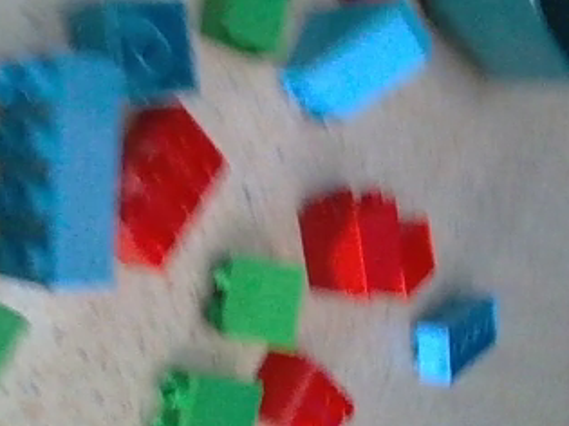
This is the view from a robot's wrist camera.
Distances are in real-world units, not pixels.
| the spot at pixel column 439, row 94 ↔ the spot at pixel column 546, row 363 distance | 0.284 metres |
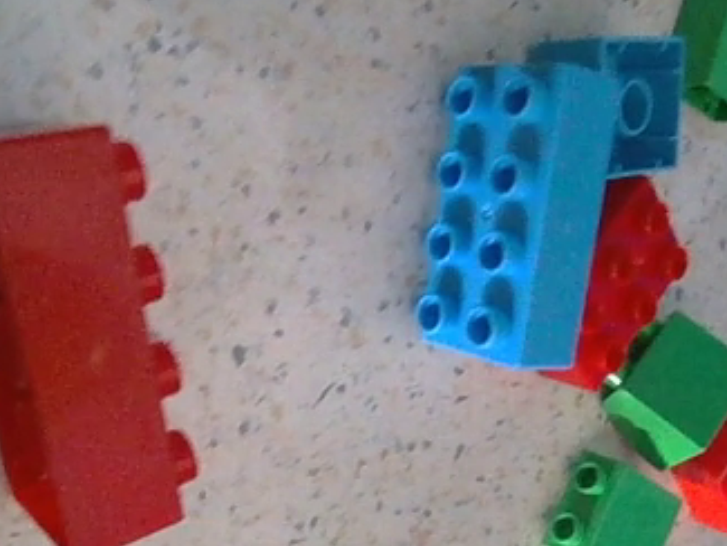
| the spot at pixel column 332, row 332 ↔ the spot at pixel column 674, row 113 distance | 0.102 metres |
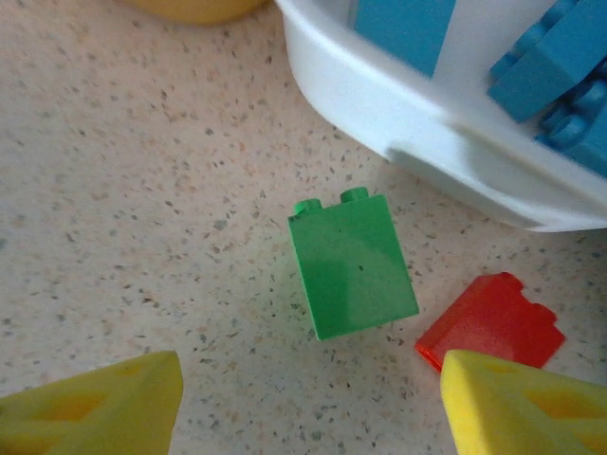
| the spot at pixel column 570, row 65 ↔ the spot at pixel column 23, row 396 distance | 0.171 metres |
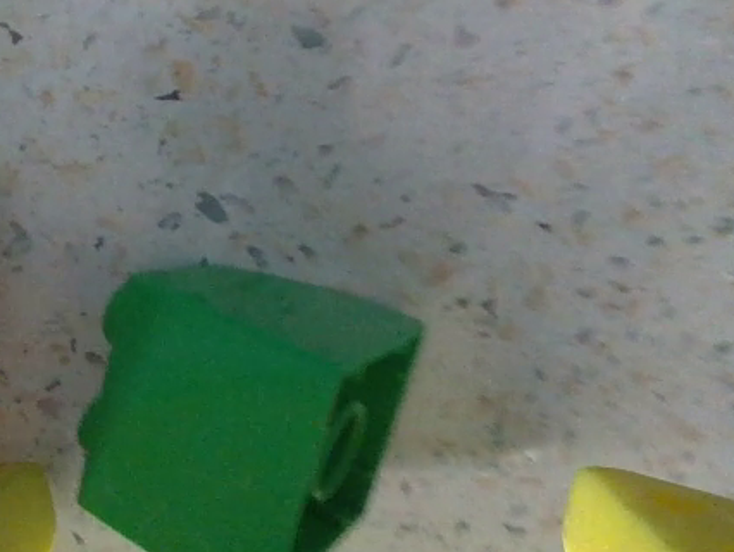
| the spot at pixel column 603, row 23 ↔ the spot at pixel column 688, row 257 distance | 0.038 metres |
